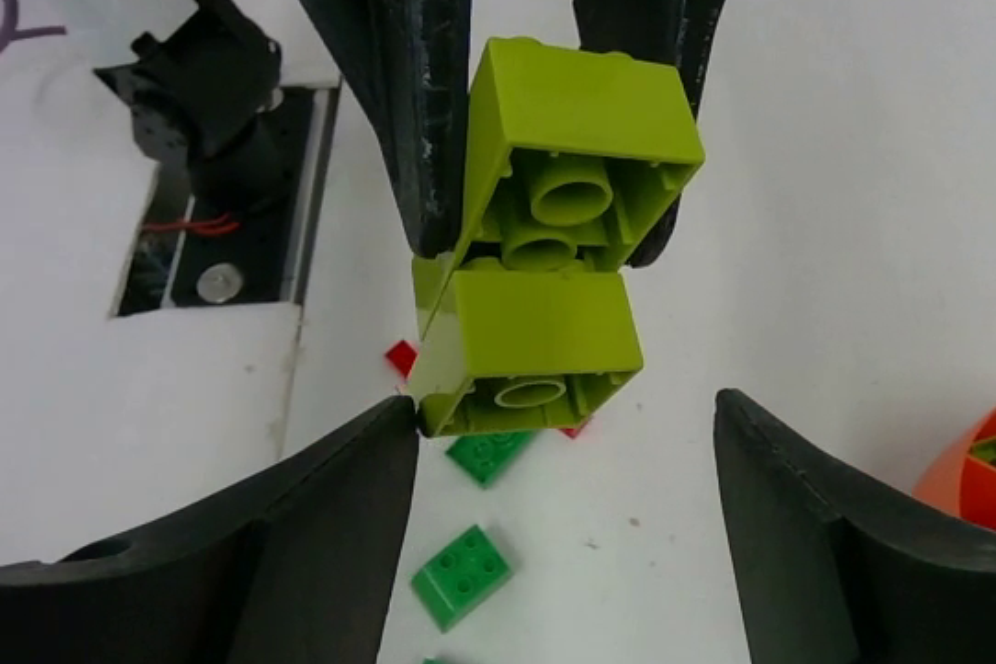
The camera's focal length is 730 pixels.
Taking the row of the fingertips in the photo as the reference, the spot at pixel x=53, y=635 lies below it.
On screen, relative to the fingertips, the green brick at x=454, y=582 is lower.
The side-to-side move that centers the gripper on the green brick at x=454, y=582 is 2.6 inches to the left.
